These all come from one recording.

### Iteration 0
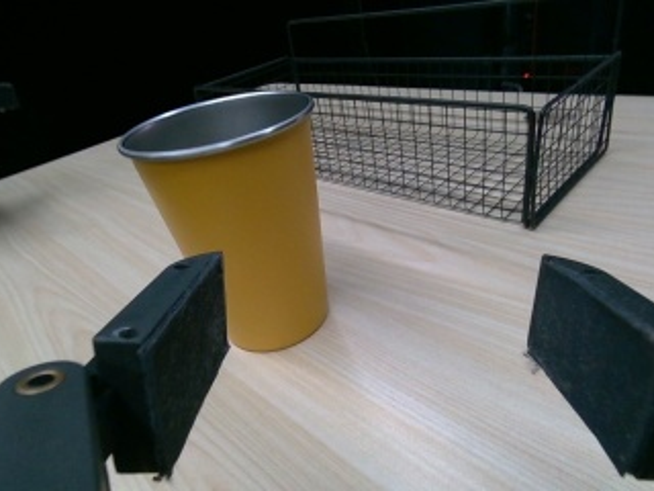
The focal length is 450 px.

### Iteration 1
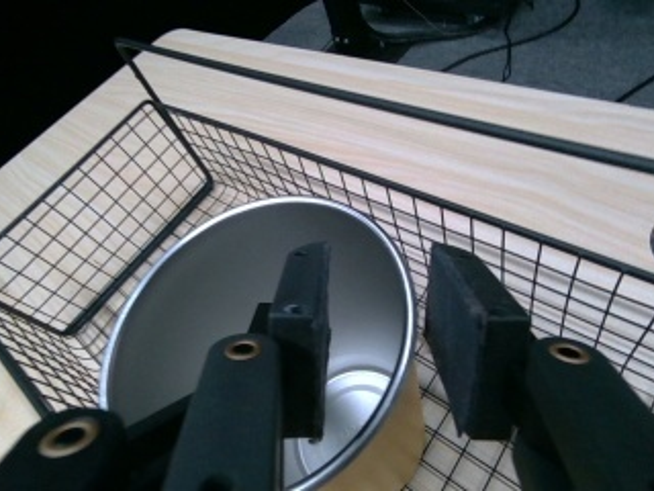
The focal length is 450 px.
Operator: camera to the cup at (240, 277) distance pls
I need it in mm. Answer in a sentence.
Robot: That's 153 mm.
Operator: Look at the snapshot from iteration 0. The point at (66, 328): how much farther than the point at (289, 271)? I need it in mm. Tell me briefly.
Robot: Approximately 76 mm.
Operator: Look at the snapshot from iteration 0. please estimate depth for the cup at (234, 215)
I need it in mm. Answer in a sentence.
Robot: The camera is 175 mm from the cup at (234, 215).
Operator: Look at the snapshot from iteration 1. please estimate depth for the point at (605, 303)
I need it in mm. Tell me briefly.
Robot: Looks like 201 mm.
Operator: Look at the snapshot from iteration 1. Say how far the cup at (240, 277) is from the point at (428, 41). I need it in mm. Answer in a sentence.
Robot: I get 1547 mm.
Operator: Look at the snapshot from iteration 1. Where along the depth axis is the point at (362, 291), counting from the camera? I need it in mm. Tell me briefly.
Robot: Close to 163 mm.
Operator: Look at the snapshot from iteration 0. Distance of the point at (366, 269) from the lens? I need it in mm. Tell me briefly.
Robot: Approximately 274 mm.
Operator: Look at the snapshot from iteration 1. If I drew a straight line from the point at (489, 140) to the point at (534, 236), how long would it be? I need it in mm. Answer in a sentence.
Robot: It's about 148 mm.
